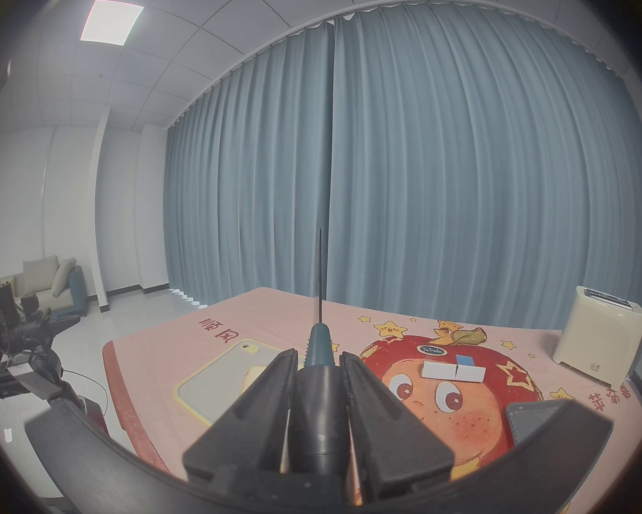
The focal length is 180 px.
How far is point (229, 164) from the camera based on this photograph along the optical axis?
4.831ft

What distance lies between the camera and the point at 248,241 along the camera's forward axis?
1481mm

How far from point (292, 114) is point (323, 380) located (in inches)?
59.63

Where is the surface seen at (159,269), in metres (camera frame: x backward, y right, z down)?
(-2.443, -2.693, 0.190)

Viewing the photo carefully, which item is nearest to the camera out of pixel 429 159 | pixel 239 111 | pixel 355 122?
pixel 429 159

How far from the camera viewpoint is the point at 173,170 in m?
2.11

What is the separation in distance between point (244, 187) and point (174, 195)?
5.393 feet

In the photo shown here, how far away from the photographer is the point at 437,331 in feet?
1.31

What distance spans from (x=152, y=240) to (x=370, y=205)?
3.27m

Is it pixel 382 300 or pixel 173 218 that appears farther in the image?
pixel 173 218

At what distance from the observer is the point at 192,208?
1.87m

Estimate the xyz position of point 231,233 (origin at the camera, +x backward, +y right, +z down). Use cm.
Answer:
(-156.1, -81.2, -21.7)

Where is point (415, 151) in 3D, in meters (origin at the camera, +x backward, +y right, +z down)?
(-0.831, 0.504, -0.567)

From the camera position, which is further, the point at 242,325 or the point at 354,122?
the point at 354,122

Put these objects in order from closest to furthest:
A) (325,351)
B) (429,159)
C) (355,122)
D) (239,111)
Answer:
(325,351) < (429,159) < (355,122) < (239,111)

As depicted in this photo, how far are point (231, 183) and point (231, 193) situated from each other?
0.09 m

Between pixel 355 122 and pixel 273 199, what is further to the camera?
pixel 273 199

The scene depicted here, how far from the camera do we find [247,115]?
1.31m

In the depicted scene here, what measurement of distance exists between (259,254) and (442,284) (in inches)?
50.68

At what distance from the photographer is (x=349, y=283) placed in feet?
3.60

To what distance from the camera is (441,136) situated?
723 mm

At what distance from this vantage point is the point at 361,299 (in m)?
1.05

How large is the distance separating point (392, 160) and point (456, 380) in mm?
1026
